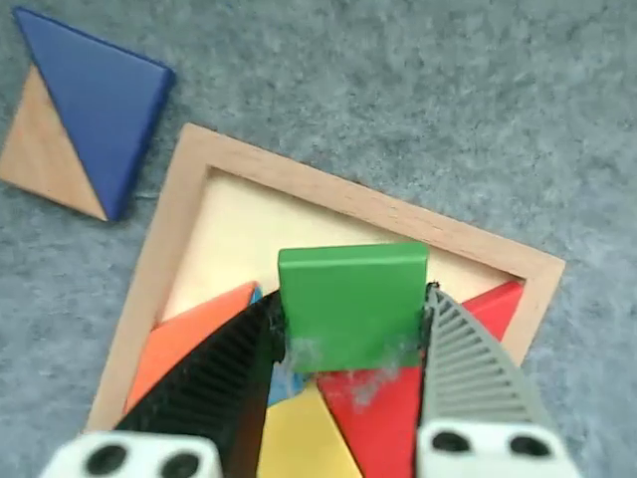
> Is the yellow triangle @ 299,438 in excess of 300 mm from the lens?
Nope.
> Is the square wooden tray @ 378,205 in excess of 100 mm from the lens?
Yep.
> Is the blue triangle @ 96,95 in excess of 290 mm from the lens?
Nope.
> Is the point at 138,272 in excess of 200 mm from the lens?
Nope.
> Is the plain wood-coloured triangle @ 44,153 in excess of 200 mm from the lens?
Nope.
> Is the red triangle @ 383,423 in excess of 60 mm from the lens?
Yep.
